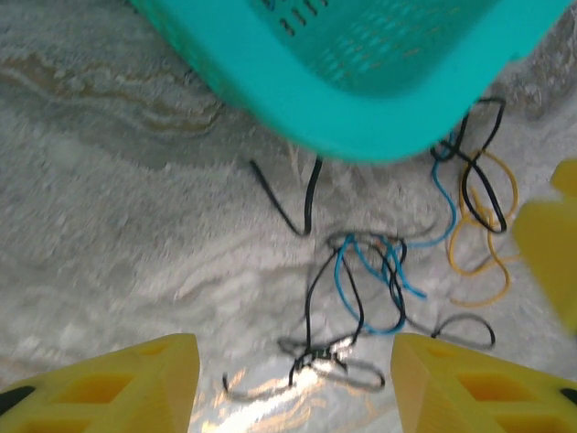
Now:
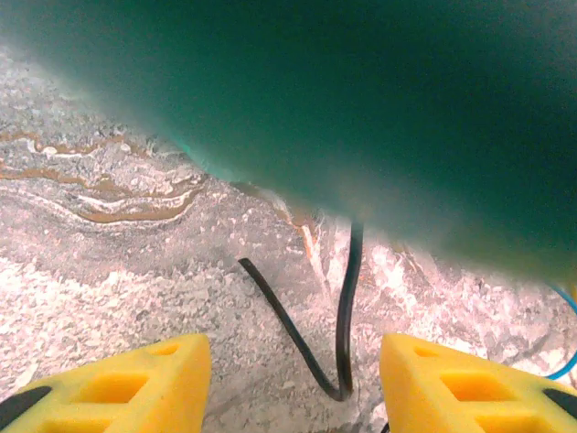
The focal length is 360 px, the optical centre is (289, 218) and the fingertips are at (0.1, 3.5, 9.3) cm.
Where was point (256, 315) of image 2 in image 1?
[256, 195]
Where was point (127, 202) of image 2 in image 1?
[174, 118]
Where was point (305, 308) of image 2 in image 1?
[286, 194]
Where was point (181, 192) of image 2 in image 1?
[208, 114]
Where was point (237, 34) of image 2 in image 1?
out of view
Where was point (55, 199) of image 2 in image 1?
[127, 113]
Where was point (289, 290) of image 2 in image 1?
[277, 182]
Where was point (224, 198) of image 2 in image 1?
[237, 119]
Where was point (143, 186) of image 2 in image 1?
[183, 107]
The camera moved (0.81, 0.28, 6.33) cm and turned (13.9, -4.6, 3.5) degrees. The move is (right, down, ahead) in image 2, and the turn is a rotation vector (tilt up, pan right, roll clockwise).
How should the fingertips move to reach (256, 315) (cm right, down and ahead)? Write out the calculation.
In image 1: (256, 195)
Lens distortion: small
Corrected for the turn = (256, 195) rotated by (-13.9, 4.6, -3.5) degrees = (286, 284)
Parallax in y = 284 - 315 = -31 px
Pixels from centre = 284 - 218 = 66 px
Depth = (focal length × move down - pixels from centre × move ahead) / parallax = (360 × 0.28 - 66 × 6.33) / (-31) = (100.8 - 417.78) / (-31) = -316.98 / (-31) = 10.2 cm
Right of the camera = (x - centre x) × depth / focal length = (256 - 289) × 10.2 / 360 = -0.9 cm
Down from the camera = (y - centre y) × depth / focal length = (315 - 218) × 10.2 / 360 = 2.7 cm
Offset = (right, down, depth) - fingertips = (-0.9, 2.7, 10.2) - (0.1, 3.5, 9.3) = (-1.0, -0.8, 0.9) cm
Between the fingers? maybe
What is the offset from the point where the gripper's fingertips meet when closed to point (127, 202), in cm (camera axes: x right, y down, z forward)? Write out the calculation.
In image 1: (174, 118)
Lens distortion: small
Corrected for the turn = (174, 118) rotated by (-13.9, 4.6, -3.5) degrees = (206, 215)
Parallax in x = 206 - 127 = 79 px
Pixels from centre = 206 - 289 = -83 px
Depth = (focal length × move right - pixels from centre × move ahead) / parallax = (360 × 0.81 - (-83) × 6.33) / 79 = (291.6 - (-525.39)) / 79 = 816.99 / 79 = 10.3 cm
Right of the camera = (x - centre x) × depth / focal length = (127 - 289) × 10.3 / 360 = -4.6 cm
Down from the camera = (y - centre y) × depth / focal length = (202 - 218) × 10.3 / 360 = -0.5 cm
Offset = (right, down, depth) - fingertips = (-4.6, -0.5, 10.3) - (0.1, 3.5, 9.3) = (-4.7, -4.0, 1.0) cm
Between the fingers? no
